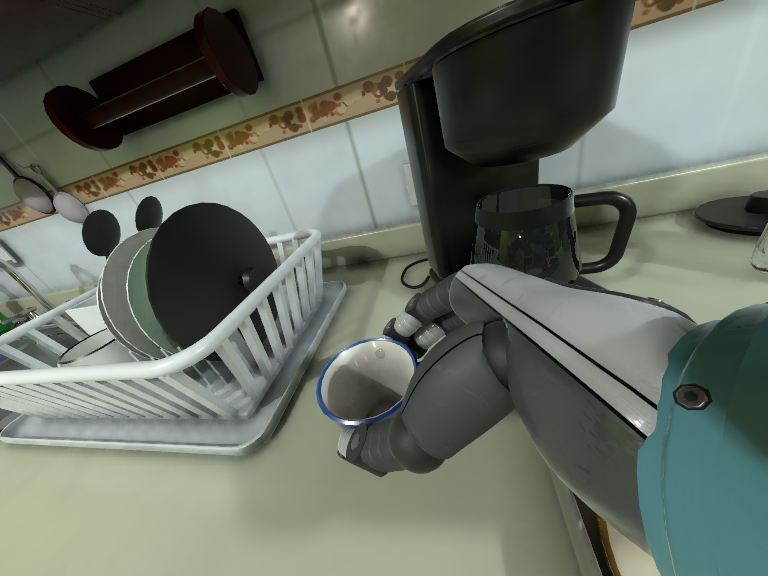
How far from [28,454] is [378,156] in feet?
2.347

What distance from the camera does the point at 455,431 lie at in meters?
0.083

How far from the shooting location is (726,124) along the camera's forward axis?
42.9 cm

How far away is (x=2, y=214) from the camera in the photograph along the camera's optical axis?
79.0 centimetres

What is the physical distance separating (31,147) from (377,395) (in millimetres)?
1058

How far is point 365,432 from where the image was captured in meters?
0.119

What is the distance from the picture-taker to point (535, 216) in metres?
0.269

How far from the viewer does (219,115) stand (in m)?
0.548

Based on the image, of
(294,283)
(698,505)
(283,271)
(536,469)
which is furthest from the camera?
(294,283)

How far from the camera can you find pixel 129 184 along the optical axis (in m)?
0.666

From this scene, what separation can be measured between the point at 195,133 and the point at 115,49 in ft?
0.586

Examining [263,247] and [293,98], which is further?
[293,98]

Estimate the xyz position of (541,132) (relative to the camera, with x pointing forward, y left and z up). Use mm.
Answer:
(213, -124, 123)

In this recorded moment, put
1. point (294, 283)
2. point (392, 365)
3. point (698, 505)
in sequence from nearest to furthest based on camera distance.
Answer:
point (698, 505), point (392, 365), point (294, 283)

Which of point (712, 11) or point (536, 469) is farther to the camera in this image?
point (712, 11)

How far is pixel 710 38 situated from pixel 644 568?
646 mm

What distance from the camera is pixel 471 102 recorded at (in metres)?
0.224

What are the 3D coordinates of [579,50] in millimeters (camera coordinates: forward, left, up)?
(186, -135, 164)

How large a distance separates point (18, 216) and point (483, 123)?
1.275 m

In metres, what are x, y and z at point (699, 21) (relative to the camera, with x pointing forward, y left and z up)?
(0.377, -0.441, 0.372)

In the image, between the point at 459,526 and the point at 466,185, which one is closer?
the point at 459,526

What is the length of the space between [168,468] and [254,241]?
12.05 inches

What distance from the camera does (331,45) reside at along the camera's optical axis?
1.504ft
